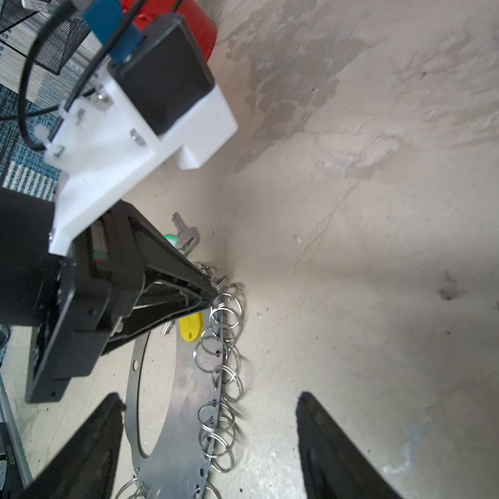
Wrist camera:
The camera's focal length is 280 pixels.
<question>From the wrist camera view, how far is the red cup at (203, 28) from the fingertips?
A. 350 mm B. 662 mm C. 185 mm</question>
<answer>A.</answer>
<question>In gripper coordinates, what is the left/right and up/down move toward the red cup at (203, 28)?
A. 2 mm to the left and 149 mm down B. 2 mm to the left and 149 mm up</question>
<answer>B.</answer>
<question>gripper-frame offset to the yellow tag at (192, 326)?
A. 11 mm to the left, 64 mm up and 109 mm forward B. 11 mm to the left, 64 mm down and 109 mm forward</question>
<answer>B.</answer>
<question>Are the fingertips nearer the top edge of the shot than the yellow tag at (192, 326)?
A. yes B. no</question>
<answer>B.</answer>
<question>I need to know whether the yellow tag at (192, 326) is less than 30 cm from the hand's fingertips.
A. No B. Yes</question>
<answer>B.</answer>
